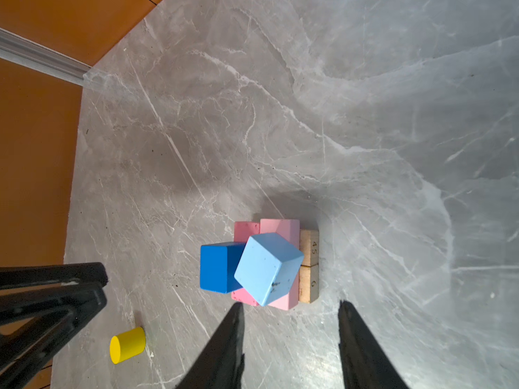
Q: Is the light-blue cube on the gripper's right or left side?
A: left
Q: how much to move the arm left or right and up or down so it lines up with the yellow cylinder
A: left 0.207 m, down 0.222 m
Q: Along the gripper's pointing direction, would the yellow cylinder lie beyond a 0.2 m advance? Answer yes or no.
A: no
